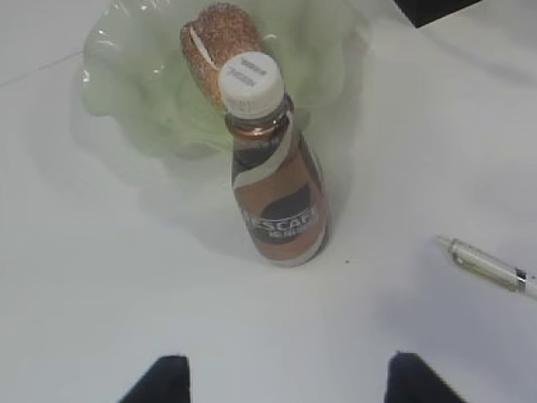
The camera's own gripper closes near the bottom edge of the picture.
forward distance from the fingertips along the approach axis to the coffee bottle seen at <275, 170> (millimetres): 237
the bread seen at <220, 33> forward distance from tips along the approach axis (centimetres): 40
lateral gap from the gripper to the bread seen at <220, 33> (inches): left by 2
